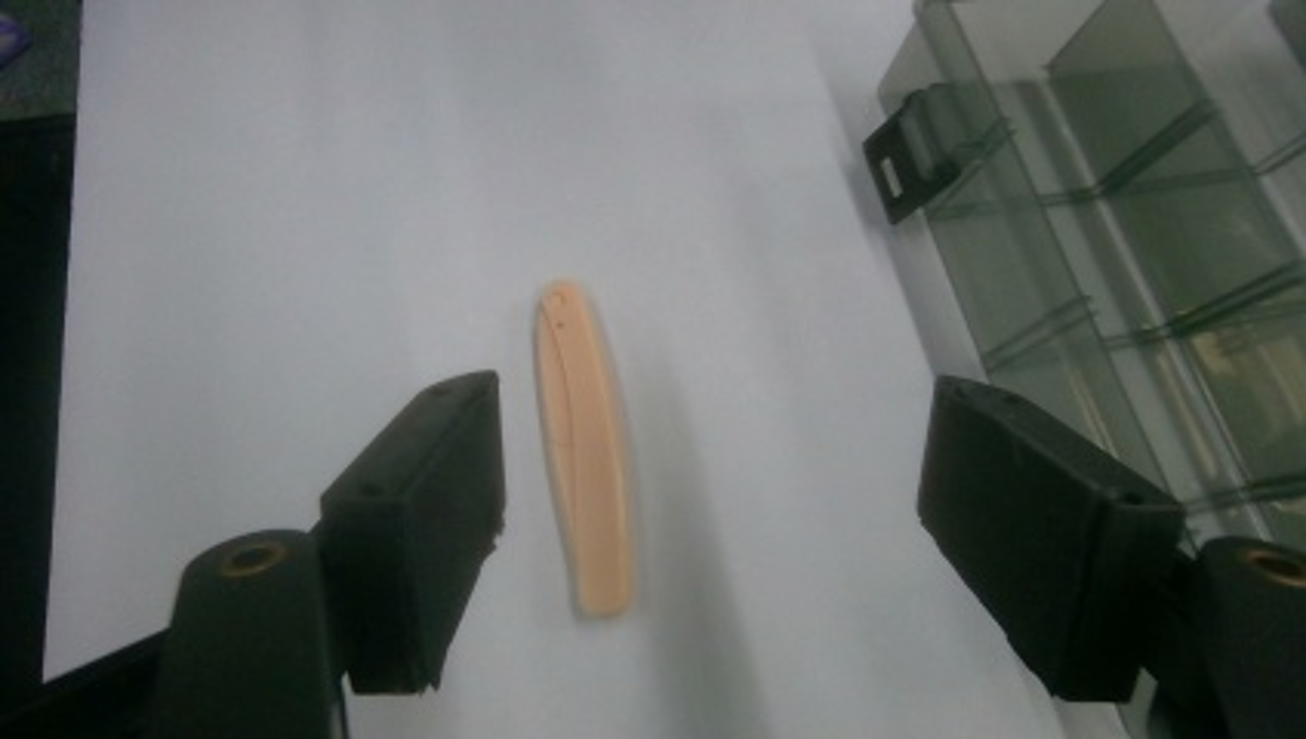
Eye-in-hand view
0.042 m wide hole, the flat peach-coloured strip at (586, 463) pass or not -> Yes.
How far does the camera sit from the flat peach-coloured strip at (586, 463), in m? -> Approximately 0.157 m.
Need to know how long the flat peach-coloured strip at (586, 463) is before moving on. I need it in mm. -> I'd guess 82 mm.
